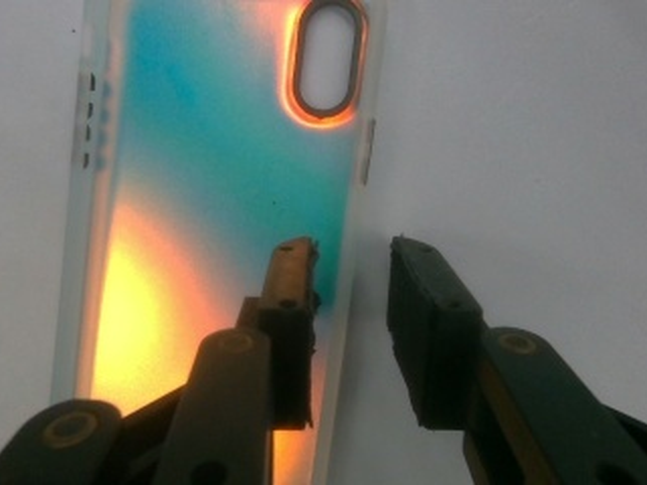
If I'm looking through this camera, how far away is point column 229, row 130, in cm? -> 12.0 cm.
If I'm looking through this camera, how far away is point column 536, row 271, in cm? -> 11.9 cm.
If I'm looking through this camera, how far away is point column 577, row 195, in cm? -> 11.7 cm.
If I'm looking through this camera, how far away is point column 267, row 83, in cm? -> 11.9 cm.
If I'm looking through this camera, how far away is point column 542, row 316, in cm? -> 11.9 cm.
